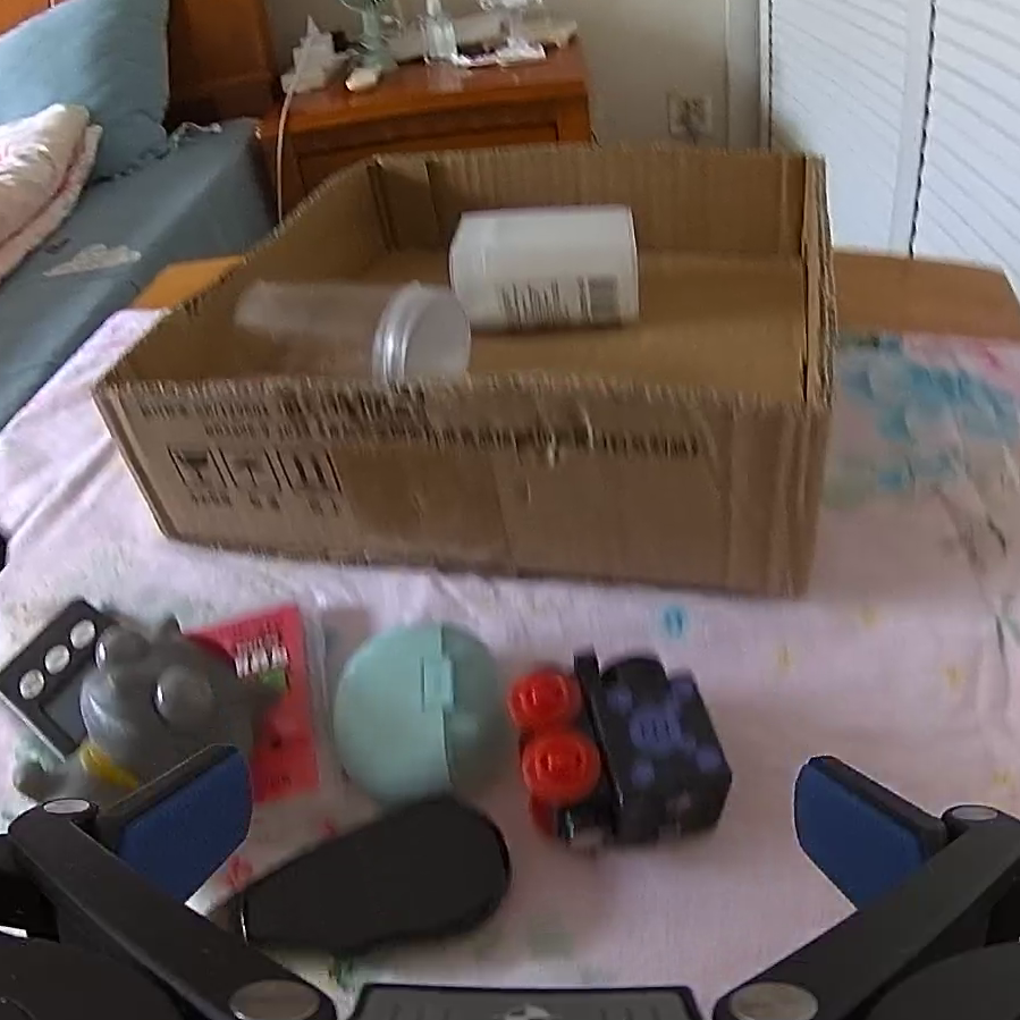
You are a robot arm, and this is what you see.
How wide does the round mint case measure? I need it in mm. Number only. 50
If you measured straight from the pink quilt seen at (980, 642) to the round mint case seen at (419, 698) with a ruler, what would you get? I need it in mm. Number only. 177
